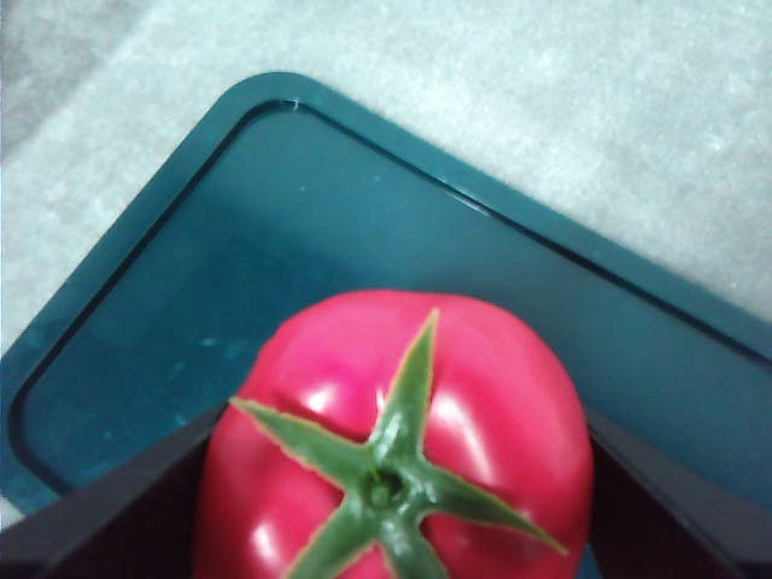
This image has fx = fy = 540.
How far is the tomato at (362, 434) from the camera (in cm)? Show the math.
Physical size ~ 6.8 cm
Edge pixels: (212, 434), (588, 434)
Apparent size = 588 - 212 = 376 px
Depth = focal length * physical size / apparent size = 540 * 6.8 / 376 = 9.8 cm
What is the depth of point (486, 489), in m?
0.086
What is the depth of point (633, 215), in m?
0.179
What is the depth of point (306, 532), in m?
0.088
